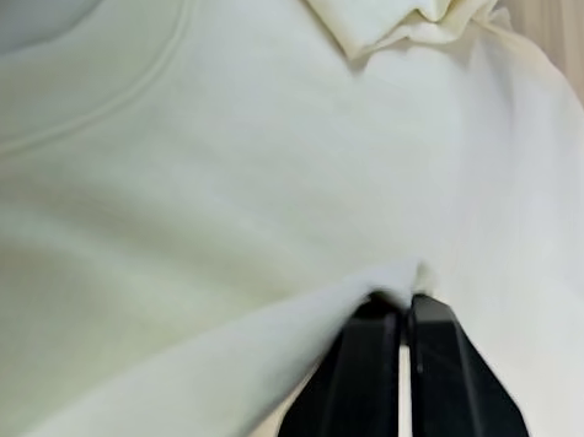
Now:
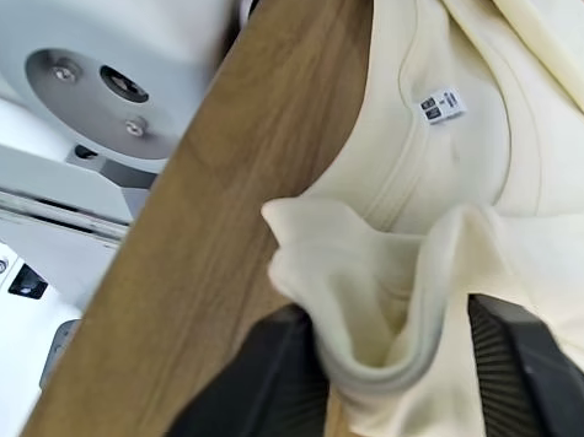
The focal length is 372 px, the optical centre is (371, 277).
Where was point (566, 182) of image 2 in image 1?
[254, 102]
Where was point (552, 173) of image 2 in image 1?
[237, 86]
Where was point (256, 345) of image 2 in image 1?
on the gripper
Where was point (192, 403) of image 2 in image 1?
on the gripper
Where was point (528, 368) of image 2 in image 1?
on the gripper
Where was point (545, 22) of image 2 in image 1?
out of view
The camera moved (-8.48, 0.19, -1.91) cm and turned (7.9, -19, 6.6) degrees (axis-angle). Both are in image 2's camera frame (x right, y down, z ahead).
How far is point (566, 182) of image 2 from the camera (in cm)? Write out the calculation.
Match in image 1: (254, 102)
Lens distortion: small
With the camera's turn undone = (254, 102) rotated by (-7.9, 19, -6.6) degrees = (369, 175)
Disparity in x = 369 - 566 = -197 px
Pixels from centre = 369 - 371 = -2 px
Depth = (focal length · move right - pixels from centre · move ahead) / disparity = (372 · (-8.48) - (-2) · (-1.91)) / (-197) = (-3154.56 - 3.82) / (-197) = -3158.38 / (-197) = 16.0 cm
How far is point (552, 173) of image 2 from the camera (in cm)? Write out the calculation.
Match in image 1: (237, 86)
Lens distortion: small
With the camera's turn undone = (237, 86) rotated by (-7.9, 19, -6.6) degrees = (354, 165)
Disparity in x = 354 - 552 = -198 px
Pixels from centre = 354 - 371 = -17 px
Depth = (focal length · move right - pixels from centre · move ahead) / disparity = (372 · (-8.48) - (-17) · (-1.91)) / (-198) = (-3154.56 - 32.47) / (-198) = -3187.03 / (-198) = 16.1 cm
